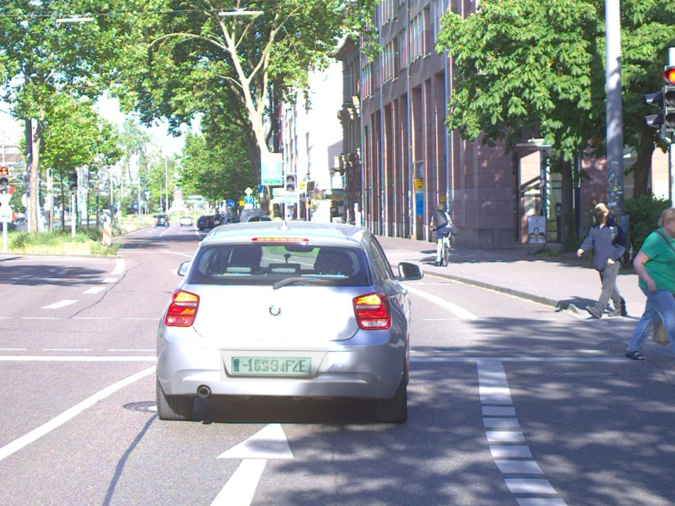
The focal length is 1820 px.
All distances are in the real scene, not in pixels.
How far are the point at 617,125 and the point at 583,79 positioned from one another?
3573mm

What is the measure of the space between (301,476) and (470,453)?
1401 mm

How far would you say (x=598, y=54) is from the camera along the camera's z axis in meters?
43.2

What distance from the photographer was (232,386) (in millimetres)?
12150

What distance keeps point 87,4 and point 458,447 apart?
57.5 m

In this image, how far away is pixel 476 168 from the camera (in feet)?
241

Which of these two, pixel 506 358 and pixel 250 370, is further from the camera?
pixel 506 358

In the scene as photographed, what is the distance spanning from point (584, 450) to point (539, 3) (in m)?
32.7

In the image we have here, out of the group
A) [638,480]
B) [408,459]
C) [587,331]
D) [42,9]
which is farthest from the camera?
[42,9]

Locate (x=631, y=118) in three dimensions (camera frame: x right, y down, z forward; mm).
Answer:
(6664, -3033, 41340)

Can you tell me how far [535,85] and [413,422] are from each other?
31.4 m

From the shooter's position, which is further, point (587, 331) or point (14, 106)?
point (14, 106)

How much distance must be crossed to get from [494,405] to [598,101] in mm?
30199

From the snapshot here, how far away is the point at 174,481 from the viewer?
10.5 m

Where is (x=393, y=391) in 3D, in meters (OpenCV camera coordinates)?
(0.38, 0.93, 12.24)

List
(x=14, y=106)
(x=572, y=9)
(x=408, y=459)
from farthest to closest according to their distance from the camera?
(x=14, y=106), (x=572, y=9), (x=408, y=459)

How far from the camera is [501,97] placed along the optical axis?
44707 mm

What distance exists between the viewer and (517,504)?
385 inches

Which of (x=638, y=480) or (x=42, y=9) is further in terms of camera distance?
(x=42, y=9)

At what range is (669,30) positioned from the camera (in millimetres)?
43662

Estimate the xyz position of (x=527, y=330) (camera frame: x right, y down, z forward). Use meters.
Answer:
(2.44, 0.99, 23.34)

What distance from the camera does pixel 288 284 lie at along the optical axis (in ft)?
40.2

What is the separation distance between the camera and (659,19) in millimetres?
43839
